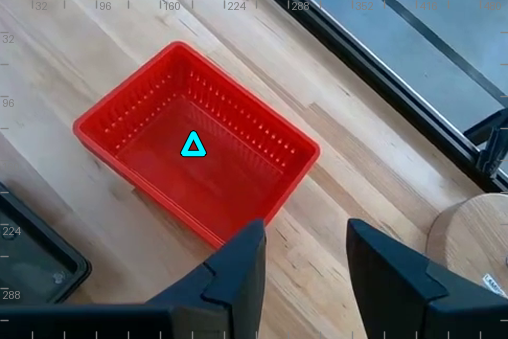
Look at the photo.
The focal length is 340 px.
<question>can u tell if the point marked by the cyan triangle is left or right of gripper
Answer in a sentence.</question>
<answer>Relative to the gripper, the point marked by the cyan triangle is on the left.</answer>
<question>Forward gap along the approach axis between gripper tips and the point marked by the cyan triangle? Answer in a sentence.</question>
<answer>Only counting the approach direction, the point marked by the cyan triangle is forward of the fingertip plane by 220mm.</answer>
